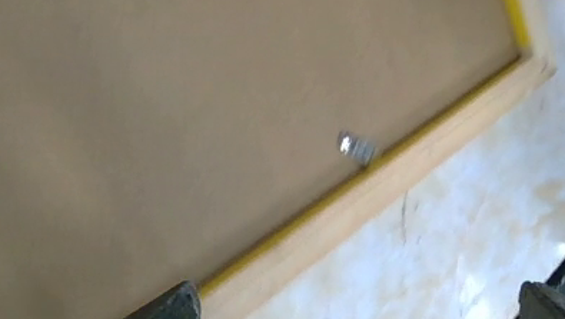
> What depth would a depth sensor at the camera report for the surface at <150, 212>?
211 mm
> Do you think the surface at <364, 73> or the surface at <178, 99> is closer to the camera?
the surface at <178, 99>
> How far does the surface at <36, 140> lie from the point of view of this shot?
194 mm
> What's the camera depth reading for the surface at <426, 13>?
280 mm
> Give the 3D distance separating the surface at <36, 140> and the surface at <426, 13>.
173 mm
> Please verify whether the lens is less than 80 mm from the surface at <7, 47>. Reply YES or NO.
NO
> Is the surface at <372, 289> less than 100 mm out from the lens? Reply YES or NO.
NO
